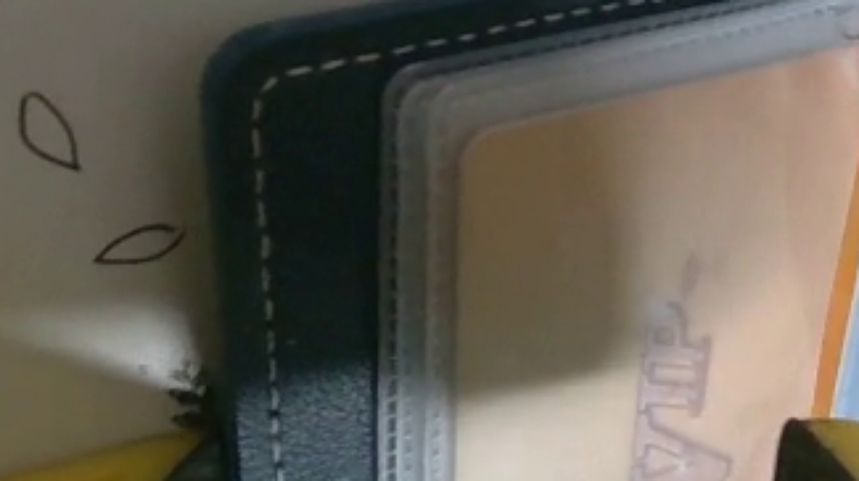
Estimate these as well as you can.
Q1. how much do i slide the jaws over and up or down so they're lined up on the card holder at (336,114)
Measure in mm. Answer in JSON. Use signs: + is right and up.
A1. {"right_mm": -14, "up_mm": 33}

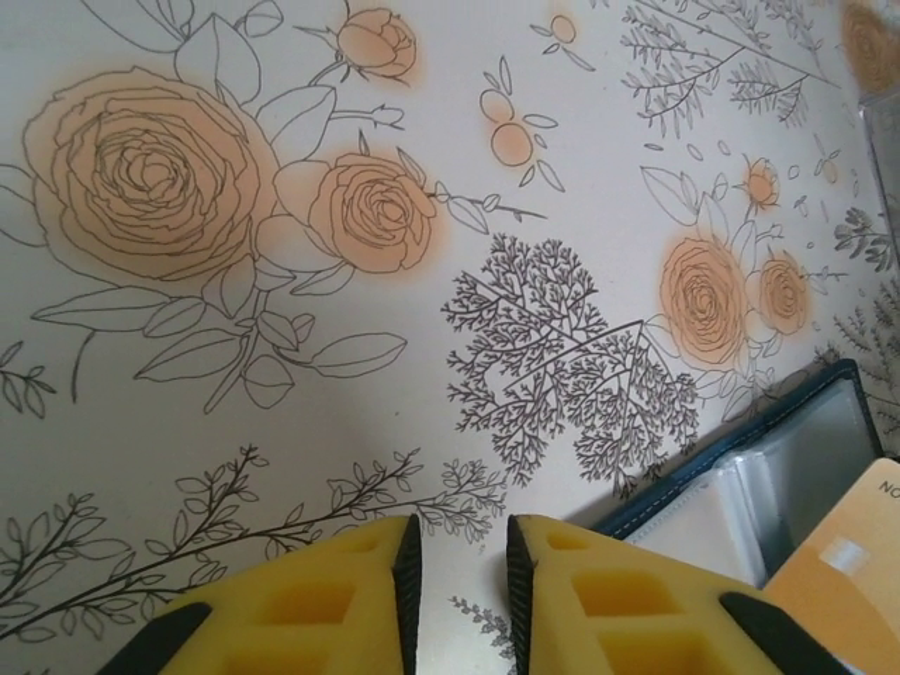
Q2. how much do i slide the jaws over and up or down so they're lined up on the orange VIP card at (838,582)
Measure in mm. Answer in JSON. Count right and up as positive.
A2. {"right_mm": 101, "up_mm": -50}

